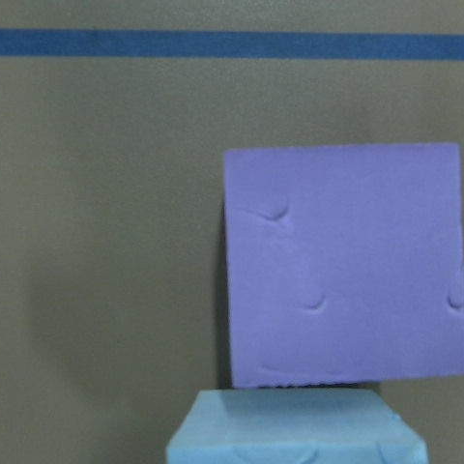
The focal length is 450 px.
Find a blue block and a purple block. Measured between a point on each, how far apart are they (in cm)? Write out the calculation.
Blue block: at (295, 431), depth ~ 10.7 cm
Purple block: at (345, 266), depth ~ 10.4 cm
Gap in the image plane ~ 4.2 cm
Depth gap = 10.7 - 10.4 = 0.3 cm
Total distance = sqrt(gap in the image plane**2 + depth gap**2) = sqrt(4.2**2 + 0.3**2) = 4.2 cm
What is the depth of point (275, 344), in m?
0.10
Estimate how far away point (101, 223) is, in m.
0.16
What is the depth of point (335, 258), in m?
0.10
